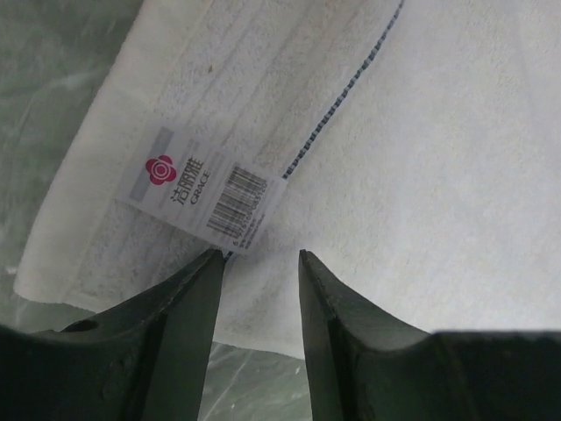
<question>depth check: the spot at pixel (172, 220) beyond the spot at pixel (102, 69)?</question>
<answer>yes</answer>
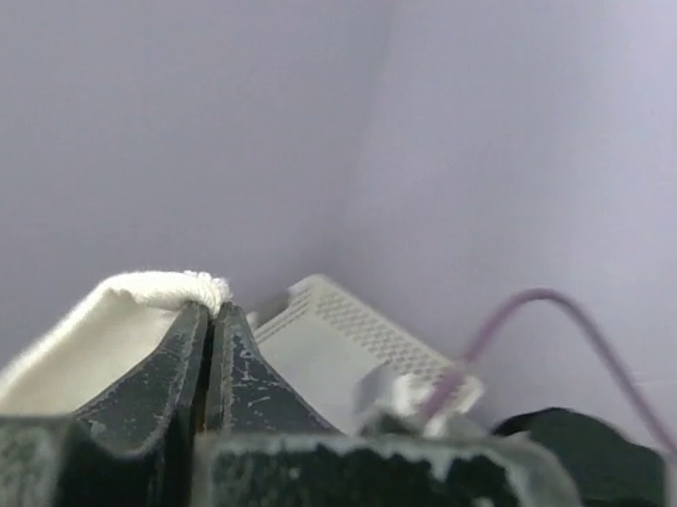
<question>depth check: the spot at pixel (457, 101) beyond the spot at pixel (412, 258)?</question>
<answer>no</answer>
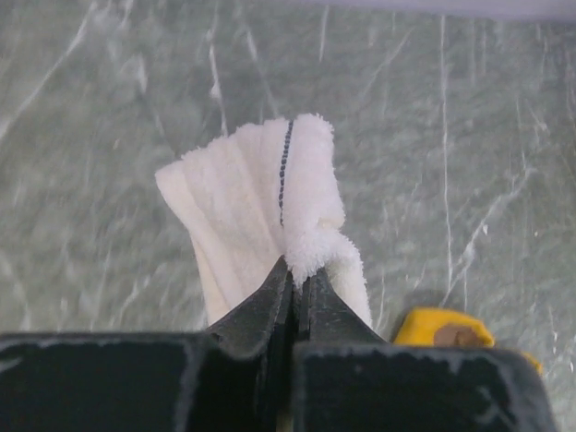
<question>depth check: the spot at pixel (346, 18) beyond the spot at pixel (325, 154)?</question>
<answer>yes</answer>
